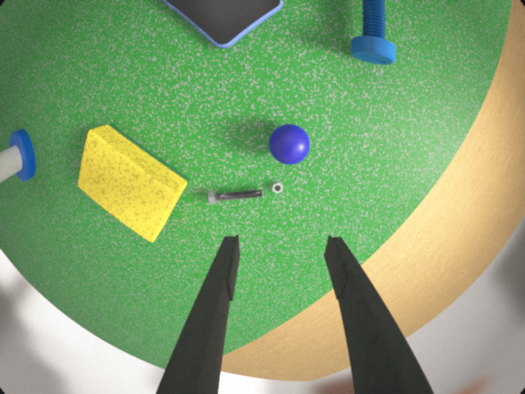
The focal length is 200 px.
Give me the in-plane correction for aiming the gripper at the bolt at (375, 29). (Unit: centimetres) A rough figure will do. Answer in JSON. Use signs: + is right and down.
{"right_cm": 7, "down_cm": -15}

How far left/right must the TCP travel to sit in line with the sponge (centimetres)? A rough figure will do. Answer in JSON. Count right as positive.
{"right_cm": -13}

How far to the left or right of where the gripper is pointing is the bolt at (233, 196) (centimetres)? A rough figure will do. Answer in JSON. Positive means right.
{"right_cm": -4}

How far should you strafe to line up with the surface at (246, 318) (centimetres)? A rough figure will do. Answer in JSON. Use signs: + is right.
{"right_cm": -4}

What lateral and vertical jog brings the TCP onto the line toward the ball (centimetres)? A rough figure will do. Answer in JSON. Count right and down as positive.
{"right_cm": 1, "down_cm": -5}

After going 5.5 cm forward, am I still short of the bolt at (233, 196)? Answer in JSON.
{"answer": true}

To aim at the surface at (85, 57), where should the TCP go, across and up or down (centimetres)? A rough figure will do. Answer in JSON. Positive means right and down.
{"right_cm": -21, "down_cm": -16}

